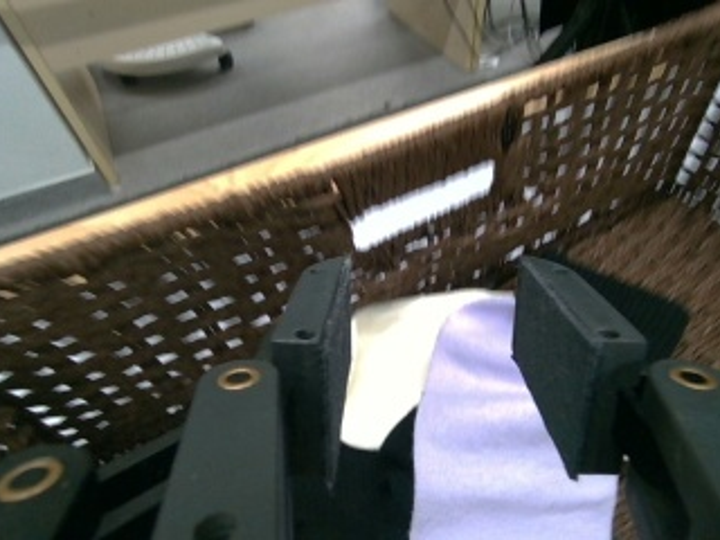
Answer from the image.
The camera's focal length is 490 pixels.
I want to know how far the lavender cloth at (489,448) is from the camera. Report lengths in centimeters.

about 18.6 centimeters

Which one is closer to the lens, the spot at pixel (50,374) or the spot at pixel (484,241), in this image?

the spot at pixel (50,374)

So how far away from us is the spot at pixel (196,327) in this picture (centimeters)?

about 20.2 centimeters

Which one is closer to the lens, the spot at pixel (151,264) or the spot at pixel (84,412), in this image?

the spot at pixel (151,264)

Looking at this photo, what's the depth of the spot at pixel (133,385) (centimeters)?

about 20.7 centimeters

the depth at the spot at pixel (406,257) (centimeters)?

about 23.2 centimeters

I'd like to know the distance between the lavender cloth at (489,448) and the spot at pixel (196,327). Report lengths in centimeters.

about 12.6 centimeters

